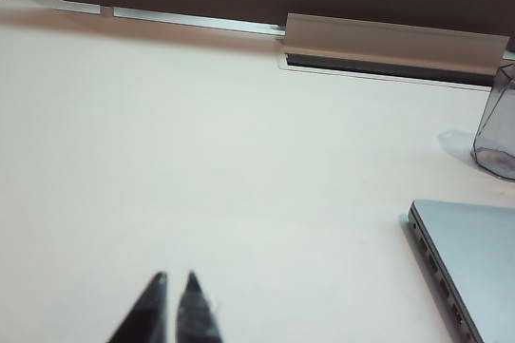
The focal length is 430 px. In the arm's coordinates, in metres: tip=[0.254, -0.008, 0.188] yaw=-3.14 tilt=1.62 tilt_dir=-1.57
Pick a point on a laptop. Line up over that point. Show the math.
Laptop: at (465, 240)
Going straight down, the gripper lands: below the picture
Offset right in the picture ≈ 0.208 m
Offset up in the picture ≈ 0.191 m
Picture right, in the arm's axes = (cos(yaw), sin(yaw)) = (cos(-3.14), sin(-3.14)) = (-1.000, -0.002)
Picture up, in the arm's axes = (-sin(yaw), cos(yaw)) = (0.002, -1.000)
Move = offset right × picture right + offset up × picture up = 0.208 × (-1.000, -0.002) + 0.191 × (0.002, -1.000) = (-0.208, -0.191) m
Goal = tip + move = (0.254, -0.008) + (-0.208, -0.191) = (0.046, -0.199) m
Length of the move = √((-0.208)² + (-0.191)²) = 0.282 m
Lined up to begin with (within 0.02 m)? 0.282 ≥ 0.02, so no
